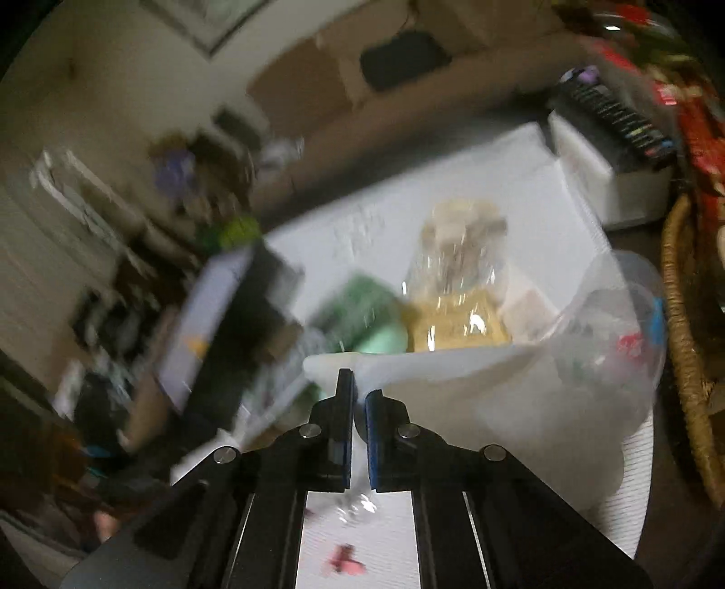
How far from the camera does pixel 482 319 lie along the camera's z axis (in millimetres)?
240

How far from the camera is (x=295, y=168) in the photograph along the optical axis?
1.030 m

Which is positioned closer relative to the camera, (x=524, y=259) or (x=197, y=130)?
(x=524, y=259)

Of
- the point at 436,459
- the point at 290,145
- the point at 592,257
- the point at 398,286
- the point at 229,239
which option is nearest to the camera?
the point at 436,459

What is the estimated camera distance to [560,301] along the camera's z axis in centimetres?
20.4

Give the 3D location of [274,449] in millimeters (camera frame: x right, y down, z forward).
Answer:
(-24, 44, 73)

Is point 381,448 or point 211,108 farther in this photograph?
point 211,108

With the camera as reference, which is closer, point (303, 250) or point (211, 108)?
point (303, 250)

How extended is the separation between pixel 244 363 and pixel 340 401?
1.325 feet

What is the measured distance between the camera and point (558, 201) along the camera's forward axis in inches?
9.59

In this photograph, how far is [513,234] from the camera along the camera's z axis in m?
0.270

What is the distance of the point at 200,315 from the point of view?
66.6cm

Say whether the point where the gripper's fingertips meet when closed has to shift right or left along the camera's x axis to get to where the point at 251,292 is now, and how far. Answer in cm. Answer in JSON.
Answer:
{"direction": "left", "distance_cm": 18.9}

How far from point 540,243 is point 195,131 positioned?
2256 mm

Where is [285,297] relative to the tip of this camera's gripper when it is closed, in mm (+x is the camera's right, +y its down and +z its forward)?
(-123, -43, 354)

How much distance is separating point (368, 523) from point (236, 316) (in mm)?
391

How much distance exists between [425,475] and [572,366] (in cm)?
19.2

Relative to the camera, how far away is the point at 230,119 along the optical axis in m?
1.499

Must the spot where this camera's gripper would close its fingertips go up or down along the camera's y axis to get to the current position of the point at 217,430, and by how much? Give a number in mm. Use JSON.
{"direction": "down", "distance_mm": 192}

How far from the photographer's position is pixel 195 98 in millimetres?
1338

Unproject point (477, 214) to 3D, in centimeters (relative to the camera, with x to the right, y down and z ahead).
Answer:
(15.3, -10.8, 31.1)

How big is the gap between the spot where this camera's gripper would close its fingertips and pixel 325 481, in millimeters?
63

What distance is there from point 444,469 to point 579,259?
258 mm

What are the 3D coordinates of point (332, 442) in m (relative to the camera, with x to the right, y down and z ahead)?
(-0.007, 0.045, 0.081)

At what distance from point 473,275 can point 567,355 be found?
0.129m

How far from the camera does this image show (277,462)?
2.63 inches

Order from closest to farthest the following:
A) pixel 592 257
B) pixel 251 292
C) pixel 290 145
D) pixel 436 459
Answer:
pixel 436 459 < pixel 592 257 < pixel 251 292 < pixel 290 145
